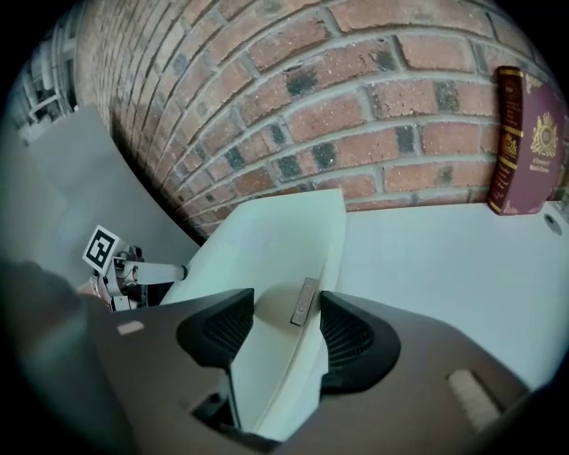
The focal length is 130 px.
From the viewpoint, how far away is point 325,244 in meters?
0.111

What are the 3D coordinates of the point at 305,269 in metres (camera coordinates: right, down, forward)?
(0.015, 0.036, 0.104)

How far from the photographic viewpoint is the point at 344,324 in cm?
6.1

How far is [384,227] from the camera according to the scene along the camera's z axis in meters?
0.198

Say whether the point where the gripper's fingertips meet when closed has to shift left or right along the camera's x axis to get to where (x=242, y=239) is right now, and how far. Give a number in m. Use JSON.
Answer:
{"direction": "left", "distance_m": 0.043}

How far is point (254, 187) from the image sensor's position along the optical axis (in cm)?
28.4

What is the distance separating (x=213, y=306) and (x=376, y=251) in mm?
221

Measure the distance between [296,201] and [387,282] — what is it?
169 millimetres

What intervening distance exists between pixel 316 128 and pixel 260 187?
0.522 feet

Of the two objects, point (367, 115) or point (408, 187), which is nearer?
point (367, 115)

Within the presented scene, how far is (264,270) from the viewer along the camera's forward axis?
0.114m

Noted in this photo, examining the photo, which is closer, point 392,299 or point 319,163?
point 392,299

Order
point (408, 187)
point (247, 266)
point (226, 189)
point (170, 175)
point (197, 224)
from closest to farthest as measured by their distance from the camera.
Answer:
point (247, 266), point (408, 187), point (226, 189), point (170, 175), point (197, 224)

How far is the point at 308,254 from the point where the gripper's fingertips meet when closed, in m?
0.039

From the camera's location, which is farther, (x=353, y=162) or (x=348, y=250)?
(x=348, y=250)

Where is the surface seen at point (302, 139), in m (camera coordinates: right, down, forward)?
(0.025, -0.129, 0.182)

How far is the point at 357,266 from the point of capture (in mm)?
190

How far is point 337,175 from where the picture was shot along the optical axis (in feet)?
0.672

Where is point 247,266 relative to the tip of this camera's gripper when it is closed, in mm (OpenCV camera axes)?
(-30, -14, 16)

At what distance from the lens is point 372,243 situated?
0.196m

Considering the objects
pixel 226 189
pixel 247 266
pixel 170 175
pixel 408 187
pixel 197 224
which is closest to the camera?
pixel 247 266

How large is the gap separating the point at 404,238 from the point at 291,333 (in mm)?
211

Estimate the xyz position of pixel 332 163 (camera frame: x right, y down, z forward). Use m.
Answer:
(0.072, -0.098, 0.193)

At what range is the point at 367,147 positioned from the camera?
0.512 ft

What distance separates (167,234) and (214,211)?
0.816ft

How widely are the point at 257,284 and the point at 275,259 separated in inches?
1.05

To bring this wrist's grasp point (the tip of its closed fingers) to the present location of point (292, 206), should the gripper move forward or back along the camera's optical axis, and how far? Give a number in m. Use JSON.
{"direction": "forward", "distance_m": 0.045}
